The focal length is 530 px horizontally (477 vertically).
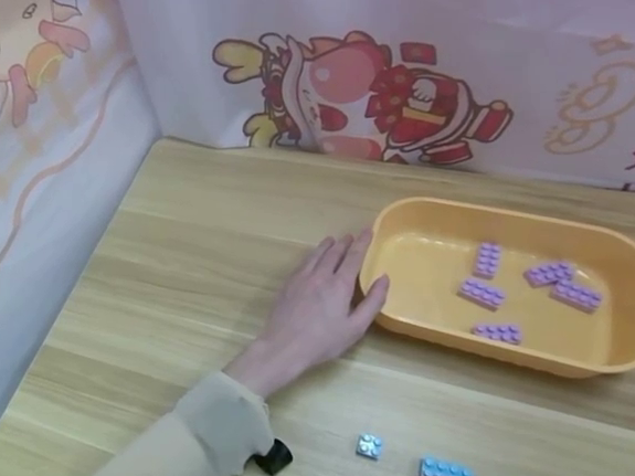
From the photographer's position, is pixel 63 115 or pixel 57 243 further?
pixel 57 243

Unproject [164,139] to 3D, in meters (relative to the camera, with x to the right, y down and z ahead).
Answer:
(-0.228, -0.166, 0.775)

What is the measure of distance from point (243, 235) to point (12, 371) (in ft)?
1.207

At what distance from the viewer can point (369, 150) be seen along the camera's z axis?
2.381ft

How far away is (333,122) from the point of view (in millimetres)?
685

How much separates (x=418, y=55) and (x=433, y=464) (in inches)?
17.62

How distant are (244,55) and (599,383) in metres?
0.526

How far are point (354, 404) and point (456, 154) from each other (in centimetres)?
37.0

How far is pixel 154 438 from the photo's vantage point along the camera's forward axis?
416 millimetres

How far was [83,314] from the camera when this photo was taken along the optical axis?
58.6 centimetres

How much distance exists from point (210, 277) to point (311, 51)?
0.299 metres

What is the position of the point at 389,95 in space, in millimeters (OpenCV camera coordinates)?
(80, -185, 658)

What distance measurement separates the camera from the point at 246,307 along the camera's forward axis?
0.602 meters

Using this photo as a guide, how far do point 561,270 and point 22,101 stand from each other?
1.931ft

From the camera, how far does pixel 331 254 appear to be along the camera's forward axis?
573 millimetres

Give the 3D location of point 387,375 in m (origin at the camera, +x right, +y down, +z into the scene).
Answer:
(0.065, 0.153, 0.566)

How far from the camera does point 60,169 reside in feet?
1.937

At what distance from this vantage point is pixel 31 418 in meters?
0.517

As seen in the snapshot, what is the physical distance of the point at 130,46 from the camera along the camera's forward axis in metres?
0.630
